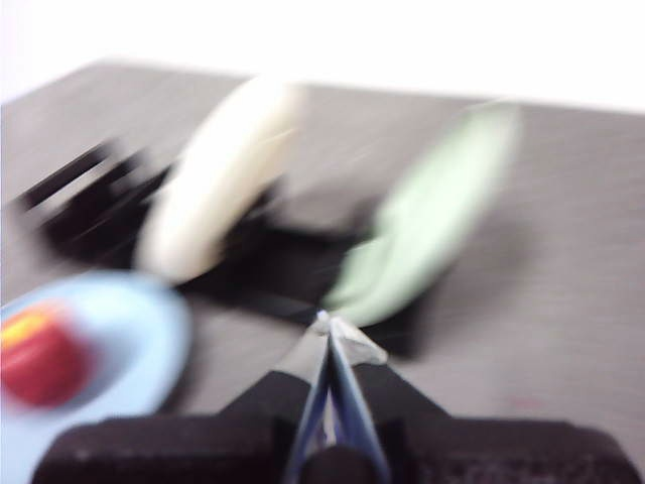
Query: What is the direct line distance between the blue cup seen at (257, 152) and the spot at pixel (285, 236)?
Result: blue cup not visible
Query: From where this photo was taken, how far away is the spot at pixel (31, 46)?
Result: approx. 87.2 cm
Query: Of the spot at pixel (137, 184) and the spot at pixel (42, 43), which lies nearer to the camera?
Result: the spot at pixel (137, 184)
